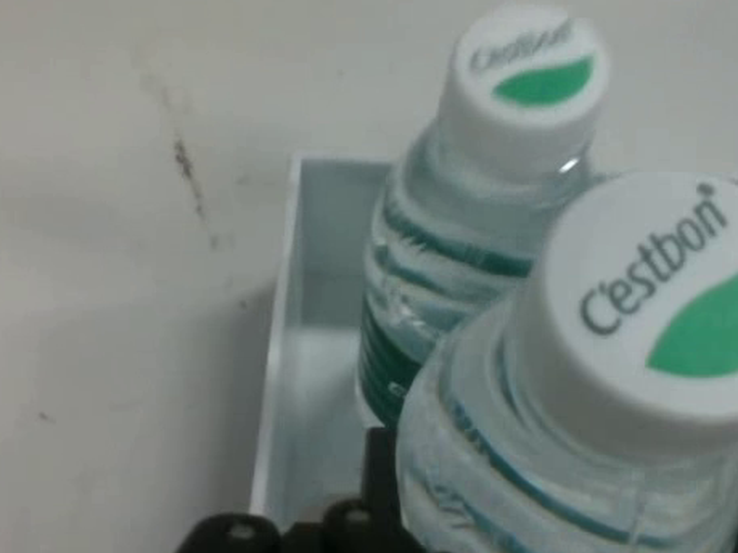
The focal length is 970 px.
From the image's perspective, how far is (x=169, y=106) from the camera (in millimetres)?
422

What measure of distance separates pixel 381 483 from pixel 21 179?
0.995 ft

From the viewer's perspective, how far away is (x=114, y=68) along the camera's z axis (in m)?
0.431

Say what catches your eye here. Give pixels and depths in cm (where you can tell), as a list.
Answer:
- held bottle [603,447]
- box wall [272,397]: 28.2 cm

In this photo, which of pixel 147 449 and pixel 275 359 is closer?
pixel 275 359

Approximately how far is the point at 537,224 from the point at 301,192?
125 mm

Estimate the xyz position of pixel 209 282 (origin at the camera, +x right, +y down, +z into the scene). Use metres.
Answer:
(-0.063, 0.002, 0.383)

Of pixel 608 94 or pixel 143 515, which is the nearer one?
pixel 143 515

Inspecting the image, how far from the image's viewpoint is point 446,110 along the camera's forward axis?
0.206 meters

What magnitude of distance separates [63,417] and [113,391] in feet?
0.064

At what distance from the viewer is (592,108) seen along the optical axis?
19.4cm

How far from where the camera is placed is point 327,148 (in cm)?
41.5

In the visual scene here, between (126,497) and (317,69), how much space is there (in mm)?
203

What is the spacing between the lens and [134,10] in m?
0.447

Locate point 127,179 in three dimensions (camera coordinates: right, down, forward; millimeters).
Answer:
(-100, -40, 405)

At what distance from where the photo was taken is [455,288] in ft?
0.763

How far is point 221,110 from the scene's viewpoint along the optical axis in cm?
42.3

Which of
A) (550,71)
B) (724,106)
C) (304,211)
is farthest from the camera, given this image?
(724,106)
